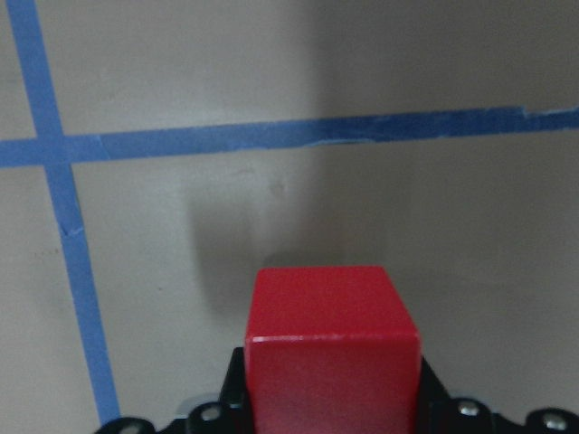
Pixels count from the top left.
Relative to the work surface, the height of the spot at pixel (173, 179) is 0 mm.
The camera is 159 mm above the work surface.
